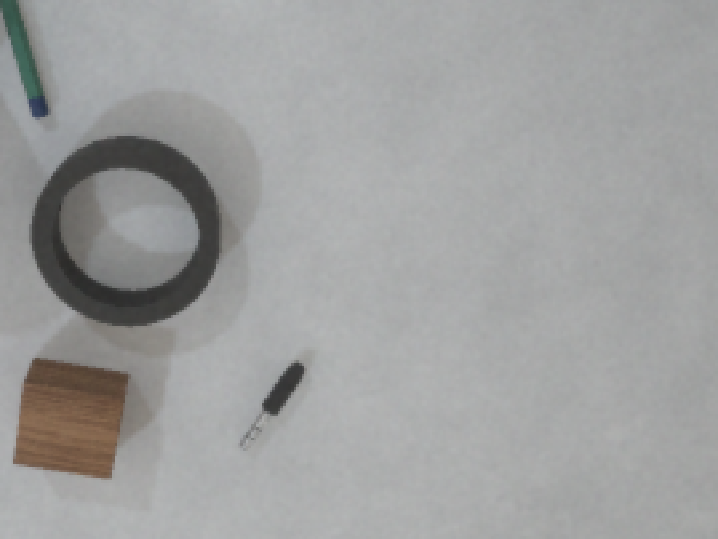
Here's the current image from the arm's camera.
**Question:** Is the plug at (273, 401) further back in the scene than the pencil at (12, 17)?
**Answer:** yes

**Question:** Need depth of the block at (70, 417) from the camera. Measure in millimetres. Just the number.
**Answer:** 494

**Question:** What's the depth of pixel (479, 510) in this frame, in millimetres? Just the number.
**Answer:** 591

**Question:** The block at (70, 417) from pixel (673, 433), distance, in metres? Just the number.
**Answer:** 0.354

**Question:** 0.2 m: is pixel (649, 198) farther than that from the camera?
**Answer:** yes

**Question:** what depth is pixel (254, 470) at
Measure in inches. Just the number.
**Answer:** 22.0

